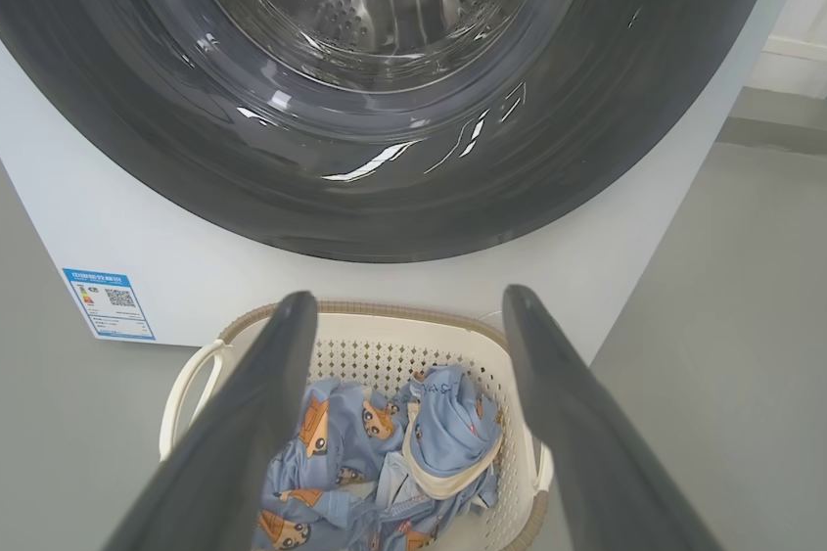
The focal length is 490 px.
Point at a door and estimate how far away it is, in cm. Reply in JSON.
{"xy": [385, 196], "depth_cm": 36.3}
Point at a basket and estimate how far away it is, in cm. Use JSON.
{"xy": [385, 344], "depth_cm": 49.7}
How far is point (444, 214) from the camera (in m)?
0.367
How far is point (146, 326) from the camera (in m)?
0.521
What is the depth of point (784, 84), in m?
1.277
